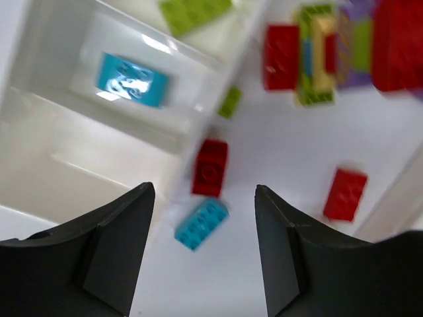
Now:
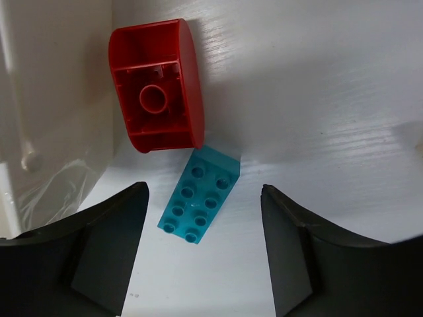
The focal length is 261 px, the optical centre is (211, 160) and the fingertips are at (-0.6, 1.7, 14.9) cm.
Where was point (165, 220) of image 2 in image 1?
[181, 234]
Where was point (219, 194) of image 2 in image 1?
[215, 224]
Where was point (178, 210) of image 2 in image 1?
[192, 229]
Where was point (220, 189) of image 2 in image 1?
[218, 221]
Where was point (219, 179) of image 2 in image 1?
[218, 215]
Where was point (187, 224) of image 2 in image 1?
[194, 238]
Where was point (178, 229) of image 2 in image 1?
[187, 241]
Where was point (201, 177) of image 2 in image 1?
[209, 213]
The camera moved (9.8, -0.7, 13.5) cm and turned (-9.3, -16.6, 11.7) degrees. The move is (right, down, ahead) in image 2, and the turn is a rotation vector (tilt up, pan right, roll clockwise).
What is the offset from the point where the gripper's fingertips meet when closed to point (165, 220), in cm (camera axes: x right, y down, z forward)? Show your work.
Same point in image 1: (181, 234)
Lens distortion: small
Without the rotation = (181, 234) rotated by (9.3, 16.6, -11.7) degrees = (268, 187)
Parallax in x = 268 − 165 = 103 px
Pixels from centre = 268 − 211 = 57 px
Depth = (focal length × move right − pixels from centre × move ahead) ÷ parallax = (261 × 9.8 − 57 × 13.5) ÷ 103 = (2557.8 − 769.5) ÷ 103 = 1788.3 ÷ 103 = 17.4 cm
Right of the camera = (x − centre x) × depth ÷ focal length = (165 − 211) × 17.4 ÷ 261 = -3.1 cm
Down from the camera = (y − centre y) × depth ÷ focal length = (220 − 160) × 17.4 ÷ 261 = 4.0 cm
From the fingertips = (right, down, depth) − fingertips = (-3.1, 4.0, 17.4) − (-0.6, 1.7, 14.9) = (-2.5, 2.3, 2.5) cm
Between the fingers? no
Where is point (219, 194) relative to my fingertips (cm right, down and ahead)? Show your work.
Same point in image 1: (215, 224)
Lens distortion: small
Without the rotation = (215, 224) rotated by (9.3, 16.6, -11.7) degrees = (301, 173)
Parallax in x = 301 − 219 = 82 px
Pixels from centre = 301 − 211 = 90 px
Depth = (focal length × move right − pixels from centre × move ahead) ÷ parallax = (261 × 9.8 − 90 × 13.5) ÷ 82 = (2557.8 − 1215) ÷ 82 = 1342.8 ÷ 82 = 16.4 cm
Right of the camera = (x − centre x) × depth ÷ focal length = (219 − 211) × 16.4 ÷ 261 = 0.5 cm
Down from the camera = (y − centre y) × depth ÷ focal length = (194 − 160) × 16.4 ÷ 261 = 2.1 cm
From the fingertips = (right, down, depth) − fingertips = (0.5, 2.1, 16.4) − (-0.6, 1.7, 14.9) = (1.1, 0.4, 1.5) cm
Between the fingers? maybe
